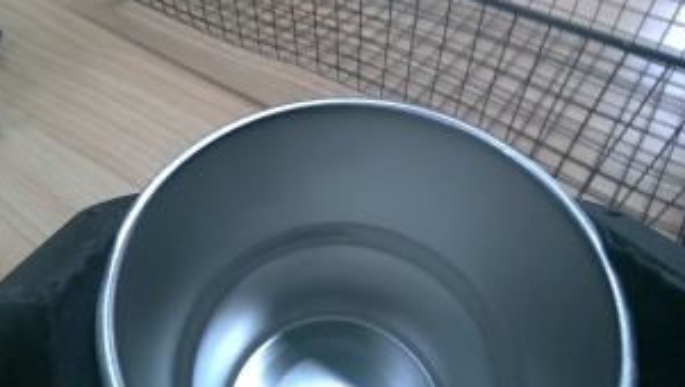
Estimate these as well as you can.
Input: In terms of distance from the camera, does point (87,383) exceed the basket seen at (456,23)? Return a boolean.
Output: false
Input: For this image, determine the depth of point (458,23). In centimetres, please. Number only.
Output: 32.0
Input: Camera distance of point (221,249)? In centimetres, please. Number only.
Output: 9.2
Input: depth check: point (337,240) vs point (638,87), which is farther
Output: point (638,87)
Input: Looking at this photo, what's the depth of point (592,187)? In centimetres, please. Number only.
Output: 23.1
Input: How far away does point (663,10) sit from the point where this was shot? In centimetres, please. Number only.
Output: 33.7
